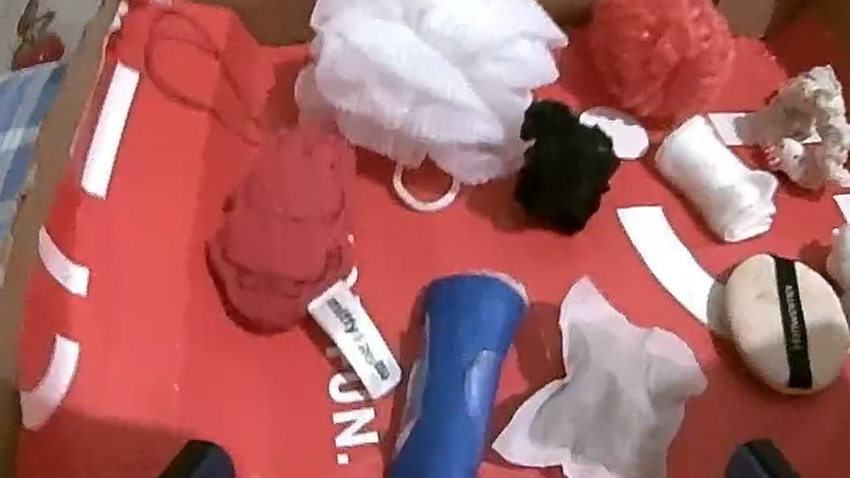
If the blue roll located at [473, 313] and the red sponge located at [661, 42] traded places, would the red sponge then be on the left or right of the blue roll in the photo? left
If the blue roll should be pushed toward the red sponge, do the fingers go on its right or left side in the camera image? left
